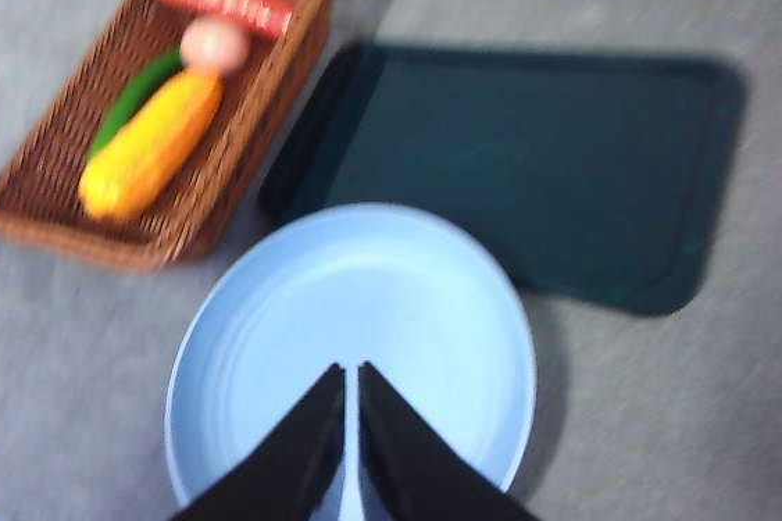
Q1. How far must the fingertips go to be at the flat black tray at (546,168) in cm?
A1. The flat black tray at (546,168) is located 26.8cm from the end effector's fingertips.

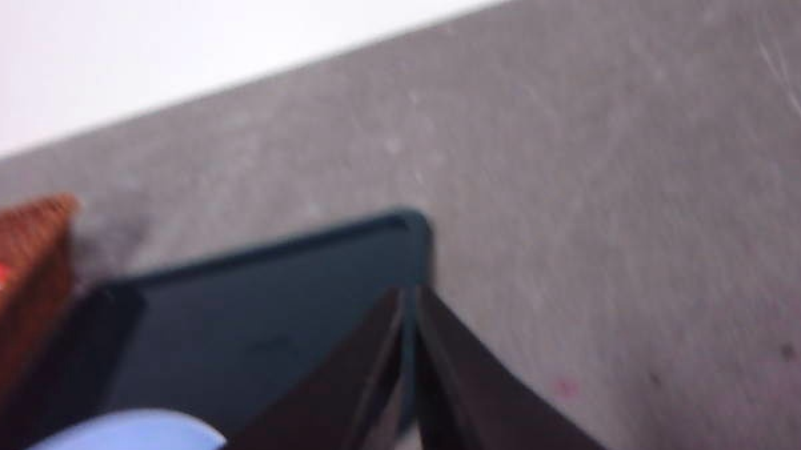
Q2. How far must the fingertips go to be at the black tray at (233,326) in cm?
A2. The black tray at (233,326) is located 27.0cm from the end effector's fingertips.

